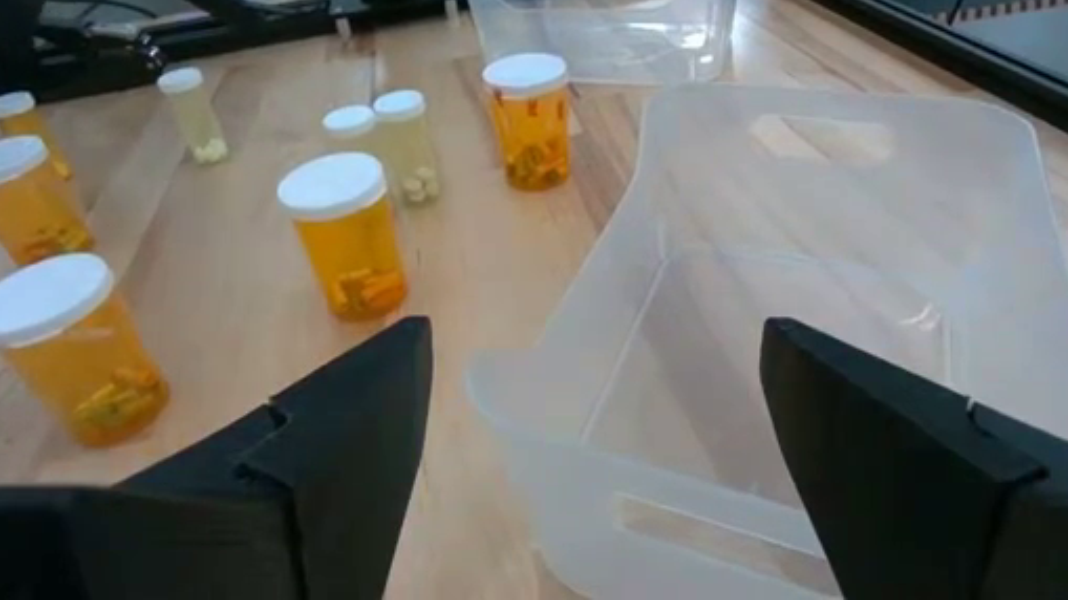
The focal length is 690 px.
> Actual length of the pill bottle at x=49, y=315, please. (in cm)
7.5cm
